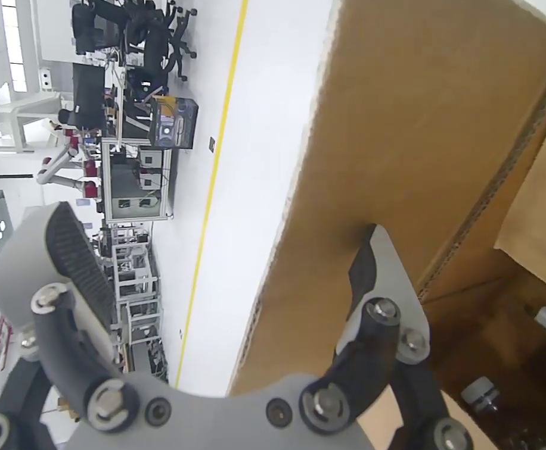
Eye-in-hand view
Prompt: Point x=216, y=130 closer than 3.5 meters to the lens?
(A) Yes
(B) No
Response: (A) Yes

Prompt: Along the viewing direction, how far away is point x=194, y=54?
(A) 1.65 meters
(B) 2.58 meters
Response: (B) 2.58 meters

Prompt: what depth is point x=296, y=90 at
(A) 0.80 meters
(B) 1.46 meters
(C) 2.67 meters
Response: (B) 1.46 meters

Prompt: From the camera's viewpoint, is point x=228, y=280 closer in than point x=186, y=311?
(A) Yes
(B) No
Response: (A) Yes

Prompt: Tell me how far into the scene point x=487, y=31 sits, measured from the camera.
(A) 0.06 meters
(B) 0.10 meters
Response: (B) 0.10 meters

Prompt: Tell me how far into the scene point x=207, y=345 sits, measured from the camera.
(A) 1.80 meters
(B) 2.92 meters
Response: (B) 2.92 meters

